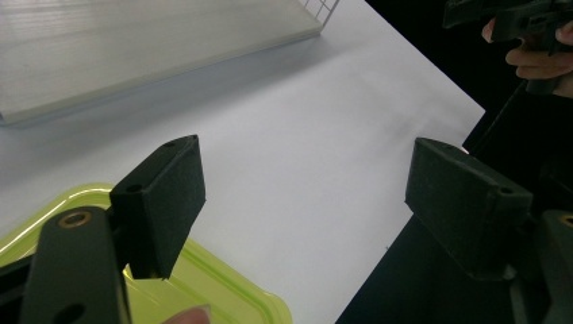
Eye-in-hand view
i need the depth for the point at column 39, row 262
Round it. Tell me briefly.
The estimated depth of the point at column 39, row 262 from the camera is 0.05 meters.

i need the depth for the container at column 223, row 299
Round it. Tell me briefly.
The estimated depth of the container at column 223, row 299 from the camera is 0.21 meters.

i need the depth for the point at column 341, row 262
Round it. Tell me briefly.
The estimated depth of the point at column 341, row 262 from the camera is 0.26 meters.

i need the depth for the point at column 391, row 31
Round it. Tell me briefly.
The estimated depth of the point at column 391, row 31 from the camera is 0.57 meters.

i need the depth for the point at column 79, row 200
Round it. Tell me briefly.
The estimated depth of the point at column 79, row 200 from the camera is 0.21 meters.

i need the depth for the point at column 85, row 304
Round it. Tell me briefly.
The estimated depth of the point at column 85, row 304 from the camera is 0.05 meters.

